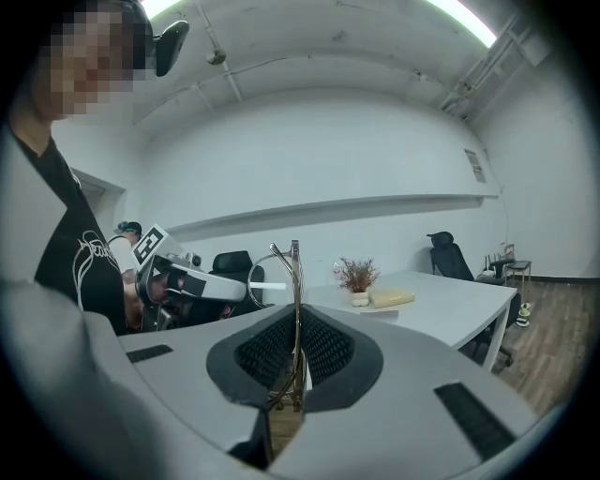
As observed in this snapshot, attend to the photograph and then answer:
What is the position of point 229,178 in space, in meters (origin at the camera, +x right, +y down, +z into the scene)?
(-0.695, -0.573, 1.253)

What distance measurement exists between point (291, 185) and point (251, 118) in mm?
1030

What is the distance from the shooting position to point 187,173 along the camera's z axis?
1297 mm

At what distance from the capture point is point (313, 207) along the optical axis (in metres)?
1.293

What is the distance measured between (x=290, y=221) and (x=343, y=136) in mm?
1045

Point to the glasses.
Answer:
[282,258]

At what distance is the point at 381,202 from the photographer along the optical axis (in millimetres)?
1309

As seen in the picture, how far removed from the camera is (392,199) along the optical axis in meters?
1.276

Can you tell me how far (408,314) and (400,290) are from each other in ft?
0.727

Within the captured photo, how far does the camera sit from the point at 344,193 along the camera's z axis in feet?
3.874

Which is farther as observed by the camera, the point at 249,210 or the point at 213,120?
the point at 213,120

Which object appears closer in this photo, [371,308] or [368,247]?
[371,308]

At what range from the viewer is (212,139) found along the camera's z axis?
131.2cm

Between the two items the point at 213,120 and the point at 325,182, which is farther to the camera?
the point at 213,120

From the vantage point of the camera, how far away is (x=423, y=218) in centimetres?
127.7

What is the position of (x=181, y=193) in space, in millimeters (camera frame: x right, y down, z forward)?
(-1332, -486, 1283)

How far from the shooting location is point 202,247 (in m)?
1.325

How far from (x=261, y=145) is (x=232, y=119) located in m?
0.641
